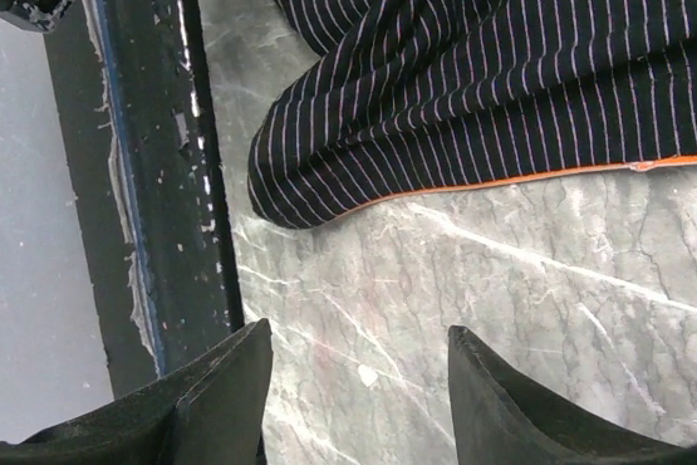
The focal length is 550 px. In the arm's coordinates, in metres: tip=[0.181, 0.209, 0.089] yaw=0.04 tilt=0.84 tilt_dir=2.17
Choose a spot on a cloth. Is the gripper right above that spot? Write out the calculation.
Cloth: pixel (497, 77)
Spot straight below the gripper: (467, 283)
Error right in the image: about 0.018 m
Error up in the image: about 0.074 m
Image right, in the arm's axes = (cos(yaw), sin(yaw)) = (cos(0.04), sin(0.04)) = (0.999, 0.040)
Image up, in the arm's axes = (-sin(yaw), cos(yaw)) = (-0.040, 0.999)
Move = error right * image right + error up * image up = 0.018 * (0.999, 0.040) + 0.074 * (-0.040, 0.999) = (0.015, 0.075) m
New position = tip + move = (0.181, 0.209) + (0.015, 0.075) = (0.196, 0.284) m
Distance to move = sqrt(0.015^2 + 0.075^2) = 0.076 m
Lined up (within 0.02 m)? 0.076 >= 0.02, so no
